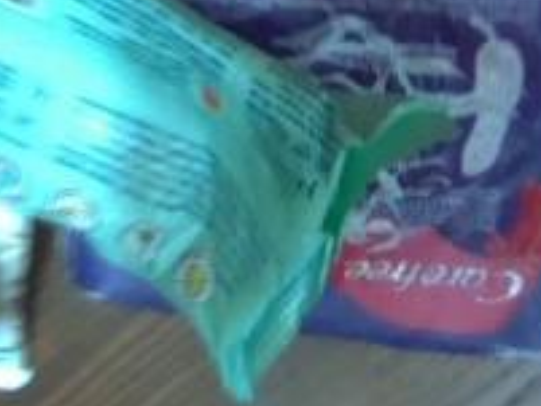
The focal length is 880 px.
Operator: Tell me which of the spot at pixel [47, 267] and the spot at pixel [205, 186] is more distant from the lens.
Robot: the spot at pixel [47, 267]
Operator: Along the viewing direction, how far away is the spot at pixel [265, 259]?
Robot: 7.4 inches
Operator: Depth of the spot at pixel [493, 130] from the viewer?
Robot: 8.4 inches
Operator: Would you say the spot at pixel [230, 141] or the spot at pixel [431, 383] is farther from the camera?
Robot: the spot at pixel [431, 383]
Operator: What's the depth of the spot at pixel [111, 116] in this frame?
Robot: 7.7 inches
